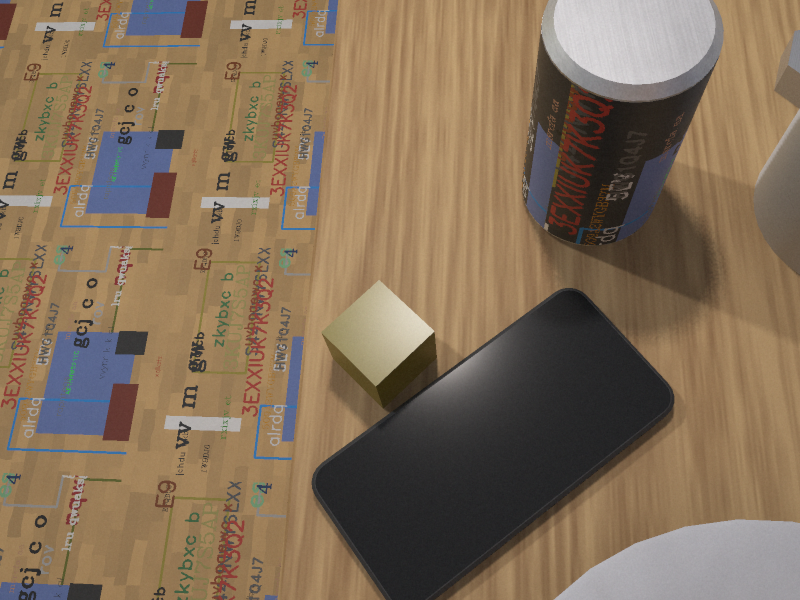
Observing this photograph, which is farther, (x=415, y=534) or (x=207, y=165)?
(x=207, y=165)

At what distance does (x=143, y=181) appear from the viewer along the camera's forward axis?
119.1 cm

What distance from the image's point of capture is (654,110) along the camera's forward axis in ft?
0.975

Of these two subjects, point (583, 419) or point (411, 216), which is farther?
point (411, 216)

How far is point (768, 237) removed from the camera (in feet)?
1.284

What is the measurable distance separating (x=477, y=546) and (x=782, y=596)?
120 mm

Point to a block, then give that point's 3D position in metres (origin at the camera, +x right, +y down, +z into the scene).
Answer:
(381, 343), at (-0.008, 0.019, 0.351)

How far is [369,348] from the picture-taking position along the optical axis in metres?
0.350

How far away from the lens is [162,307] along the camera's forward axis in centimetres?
110.9

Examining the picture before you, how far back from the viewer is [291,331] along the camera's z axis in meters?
1.082

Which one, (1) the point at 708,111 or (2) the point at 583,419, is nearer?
(2) the point at 583,419

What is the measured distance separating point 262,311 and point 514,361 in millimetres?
763

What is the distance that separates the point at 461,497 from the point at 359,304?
0.094 meters

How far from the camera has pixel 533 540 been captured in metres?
0.348

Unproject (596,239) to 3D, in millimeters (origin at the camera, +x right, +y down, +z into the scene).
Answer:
(93, -29, 389)

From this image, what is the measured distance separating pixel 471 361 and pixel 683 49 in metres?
0.158

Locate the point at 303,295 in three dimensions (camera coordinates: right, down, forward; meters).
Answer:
(-0.130, -0.006, 1.101)

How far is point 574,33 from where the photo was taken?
0.300 metres
